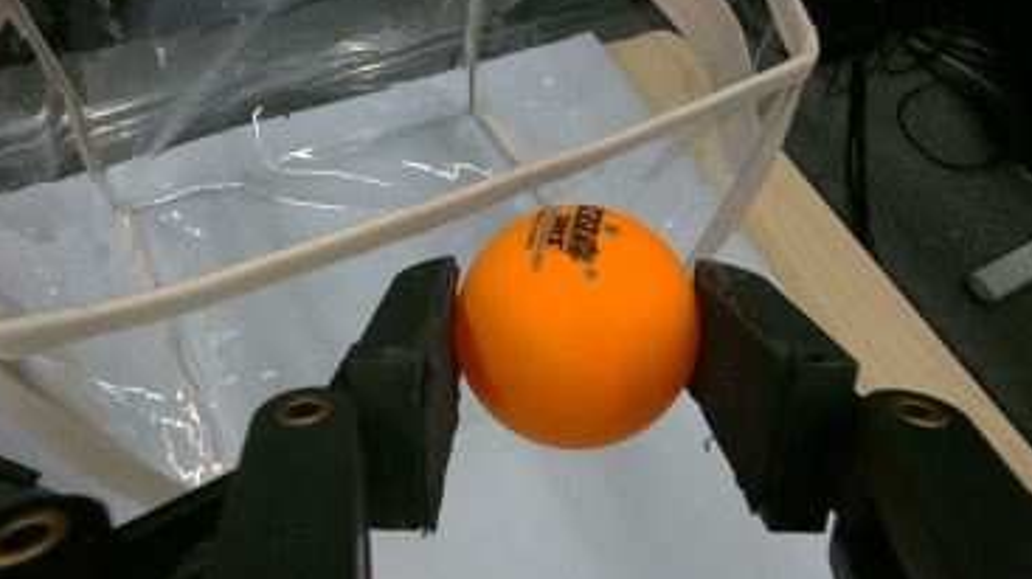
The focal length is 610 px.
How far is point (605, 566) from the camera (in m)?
0.307
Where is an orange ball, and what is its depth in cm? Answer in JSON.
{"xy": [577, 324], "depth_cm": 7.2}
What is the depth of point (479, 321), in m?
0.079
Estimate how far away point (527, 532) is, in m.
0.309
